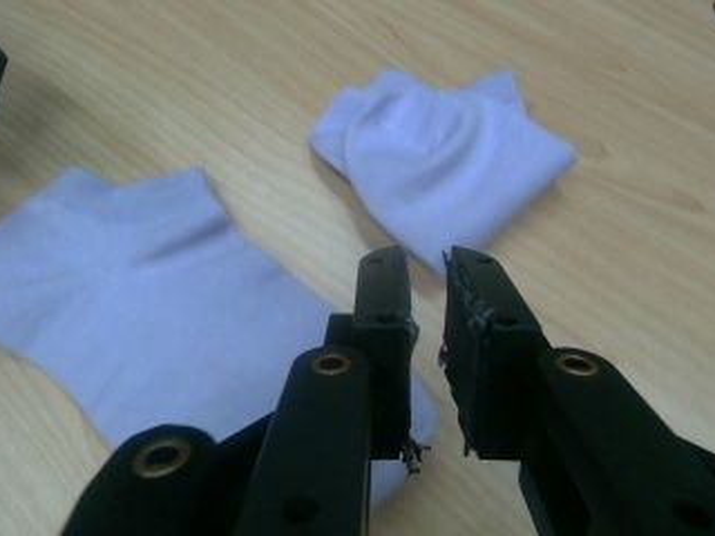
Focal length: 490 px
### What depth does the camera see the point at (41, 128) at? Report lengths in millimeters. Roughly is fine.
219

### Please report the distance between the lens and the point at (432, 23). Report lengths in millimeters. Roughly is fine.
267

### How distant is the point at (41, 128) from the point at (432, 23)? Report lengths in millimeters. Roughly is fine.
202

### Estimate the distance from the camera to the point at (255, 434). Report lengths in millimeters. Roughly is fine.
68

### The point at (168, 179) — depth? Report lengths in millimeters. Roughly is fine.
195

### What distance is the point at (329, 278) from the camera at? Report lengths in millimeters. Roughly is fine.
191

